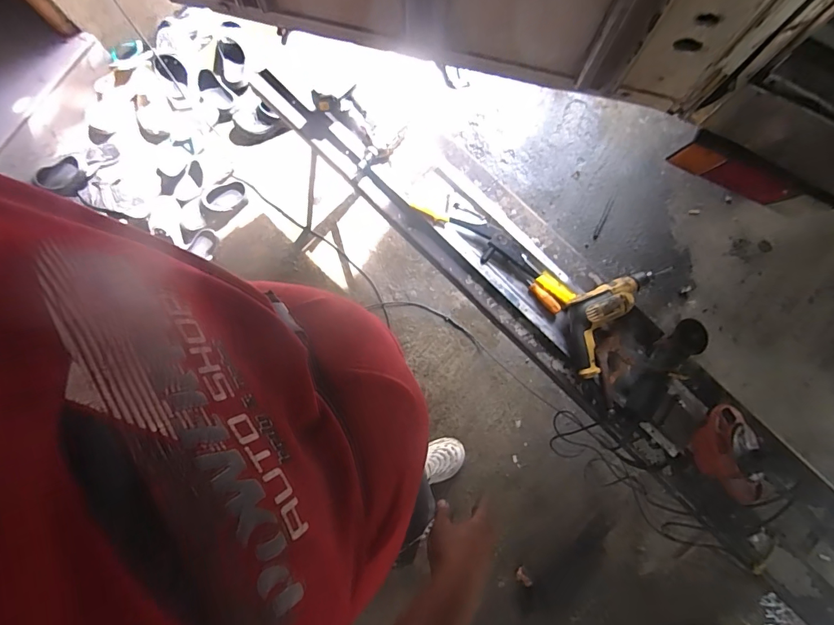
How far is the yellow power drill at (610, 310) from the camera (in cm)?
99.4
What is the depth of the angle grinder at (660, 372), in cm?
95.4
